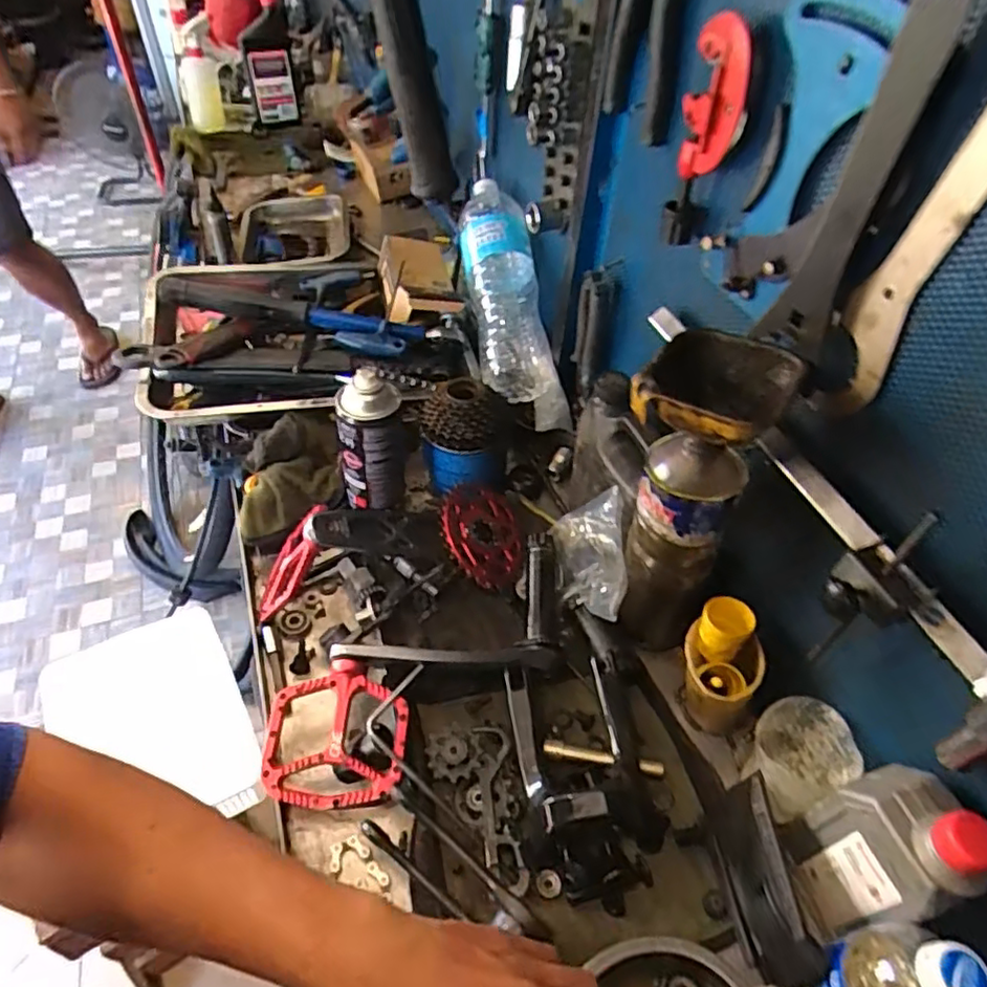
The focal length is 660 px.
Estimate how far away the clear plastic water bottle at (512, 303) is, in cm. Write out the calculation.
Endpoints: (483, 178), (523, 402)
Real size ~ 29.3 cm
Apparent size = sqrt((523 - 483)**2 + (402 - 178)**2) = 228 px
Depth = focal length * real size / apparent size = 660 * 29.3 / 228 = 84.8 cm
